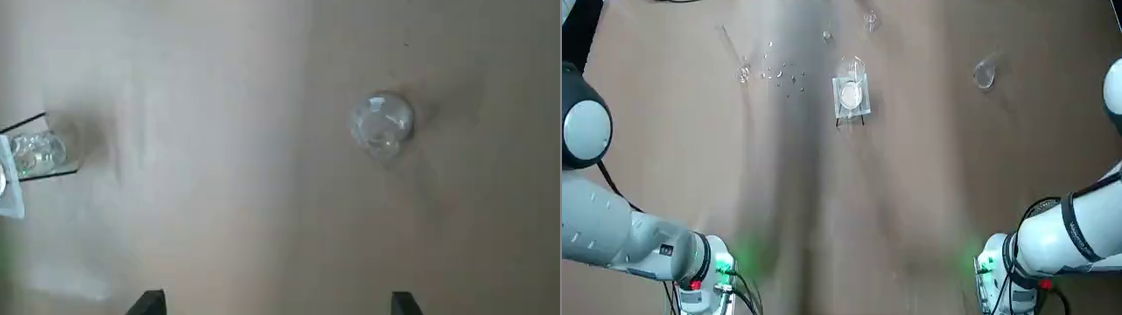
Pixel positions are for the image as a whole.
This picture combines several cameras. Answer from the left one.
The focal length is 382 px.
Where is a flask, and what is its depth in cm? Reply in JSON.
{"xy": [383, 122], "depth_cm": 56.7}
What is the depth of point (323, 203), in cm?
61.7
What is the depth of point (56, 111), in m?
0.652
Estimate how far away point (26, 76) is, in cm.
64.3
